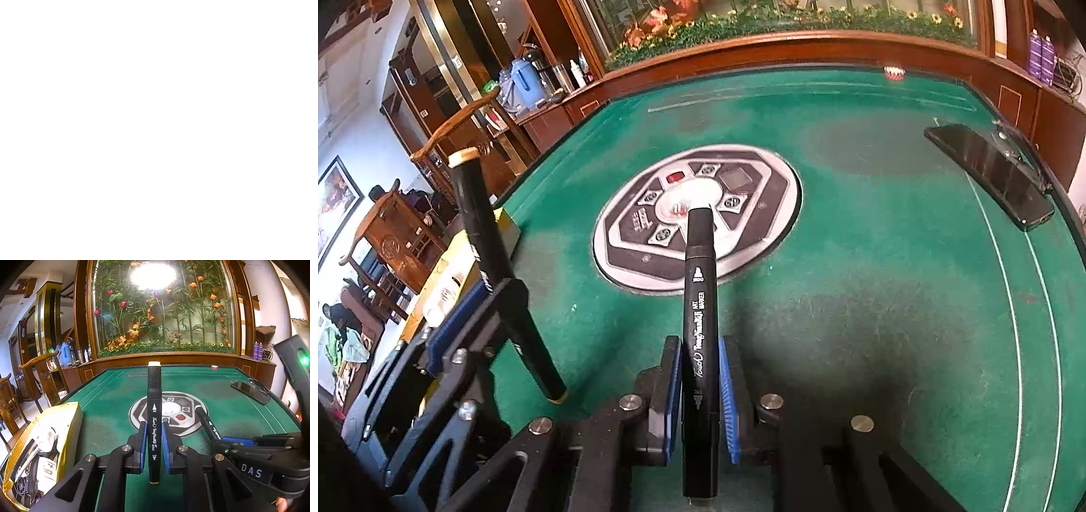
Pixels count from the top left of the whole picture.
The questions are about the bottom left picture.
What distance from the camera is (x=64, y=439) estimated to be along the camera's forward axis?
0.484 feet

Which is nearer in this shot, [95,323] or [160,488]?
[160,488]

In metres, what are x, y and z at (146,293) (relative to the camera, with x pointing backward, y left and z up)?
(-0.978, 0.070, 1.109)

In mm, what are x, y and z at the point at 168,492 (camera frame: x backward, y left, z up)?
(-118, -20, -132)

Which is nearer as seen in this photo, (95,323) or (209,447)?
(209,447)

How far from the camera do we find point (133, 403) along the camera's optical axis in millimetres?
336

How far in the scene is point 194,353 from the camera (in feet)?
3.82

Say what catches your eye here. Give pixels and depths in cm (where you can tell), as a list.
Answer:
- yellow tray (74,412): 22.5 cm
- white bottle (46,438)
- black phone (250,392): 31.2 cm

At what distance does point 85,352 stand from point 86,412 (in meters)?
1.39

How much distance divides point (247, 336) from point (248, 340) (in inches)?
2.23

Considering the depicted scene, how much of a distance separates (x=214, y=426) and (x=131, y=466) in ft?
0.47

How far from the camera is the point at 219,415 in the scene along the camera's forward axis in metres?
0.25

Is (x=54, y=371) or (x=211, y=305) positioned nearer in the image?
(x=211, y=305)

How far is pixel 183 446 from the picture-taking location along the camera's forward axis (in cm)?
8.0

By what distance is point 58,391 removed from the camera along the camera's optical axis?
5.324ft

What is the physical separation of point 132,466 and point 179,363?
1286 millimetres

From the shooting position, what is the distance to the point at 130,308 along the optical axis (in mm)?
1089

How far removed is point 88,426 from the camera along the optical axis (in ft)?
0.82
